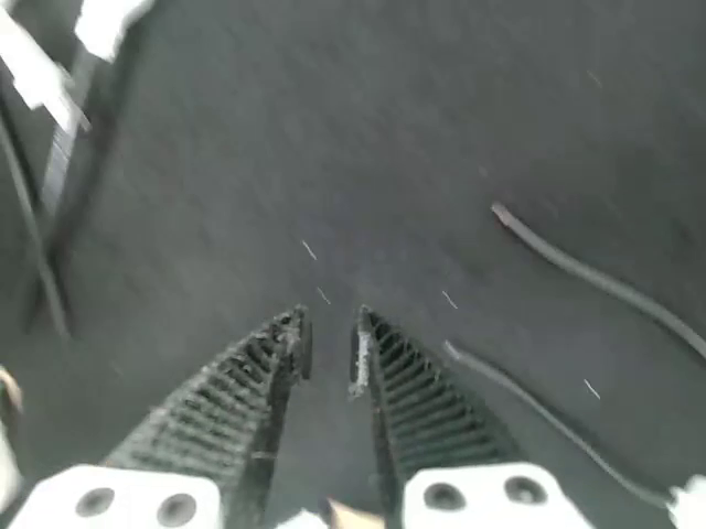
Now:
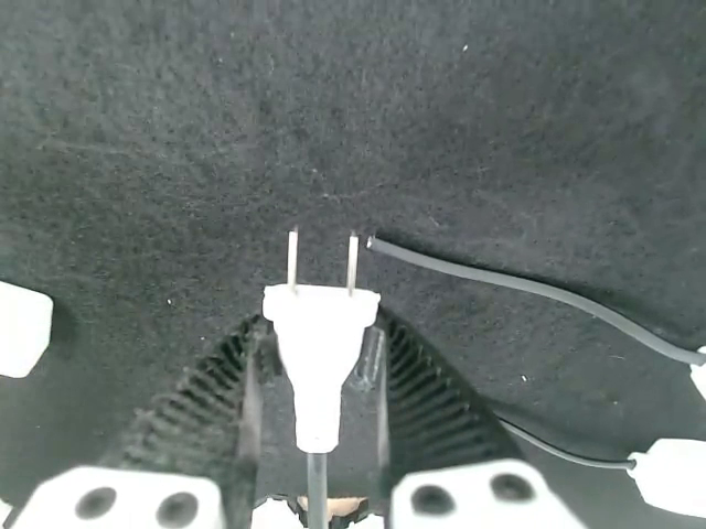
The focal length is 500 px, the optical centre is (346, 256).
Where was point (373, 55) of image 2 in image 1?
[522, 62]
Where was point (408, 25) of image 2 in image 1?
[550, 46]
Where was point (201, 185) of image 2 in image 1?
[366, 138]
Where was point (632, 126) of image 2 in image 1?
[688, 148]
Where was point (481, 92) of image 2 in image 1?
[590, 102]
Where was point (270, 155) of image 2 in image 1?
[428, 123]
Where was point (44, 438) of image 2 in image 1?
[103, 384]
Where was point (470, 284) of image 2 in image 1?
[554, 266]
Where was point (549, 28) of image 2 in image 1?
[641, 67]
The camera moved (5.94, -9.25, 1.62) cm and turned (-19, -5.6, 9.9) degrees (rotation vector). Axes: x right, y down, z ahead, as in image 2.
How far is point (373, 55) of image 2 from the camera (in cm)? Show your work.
In image 1: (522, 62)
Lens distortion: small
Corrected for the turn = (522, 62) rotated by (19, 5.6, -9.9) degrees = (566, -226)
Disparity in y = -226 - 55 = -281 px
Pixels from centre = -226 - 256 = -482 px
Depth = (focal length · move down - pixels from centre · move ahead) / disparity = (500 · (-9.25) - (-482) · 1.62) / (-281) = (-4625 - (-780.84)) / (-281) = -3844.16 / (-281) = 13.7 cm
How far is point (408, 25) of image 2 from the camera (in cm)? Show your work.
In image 1: (550, 46)
Lens distortion: small
Corrected for the turn = (550, 46) rotated by (19, 5.6, -9.9) degrees = (603, -262)
Disparity in y = -262 - 25 = -287 px
Pixels from centre = -262 - 256 = -518 px
Depth = (focal length · move down - pixels from centre · move ahead) / disparity = (500 · (-9.25) - (-518) · 1.62) / (-287) = (-4625 - (-839.16)) / (-287) = -3785.84 / (-287) = 13.2 cm
